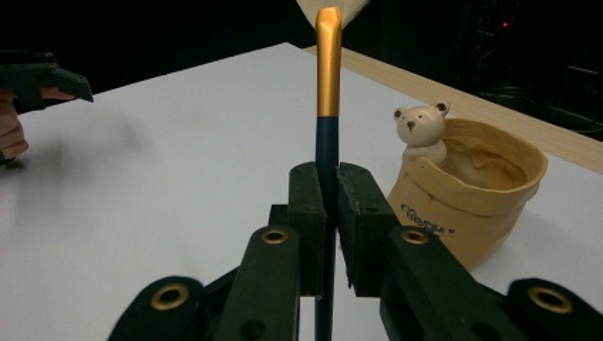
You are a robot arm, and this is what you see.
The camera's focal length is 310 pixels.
Input: Give the depth of the brush at pixel column 327, row 93 relative to the camera. Tell me briefly.
Output: That's 8.6 cm.
Input: Say the depth of the pot at pixel column 464, row 199. Tell me briefly.
Output: The camera is 17.2 cm from the pot at pixel column 464, row 199.
Input: How distant is point column 95, row 239 from the pot at pixel column 464, row 199? Tell me briefly.
Output: My estimate is 28.0 cm.
Input: the camera and point column 95, row 239 less than 60 cm apart?
Output: Yes.
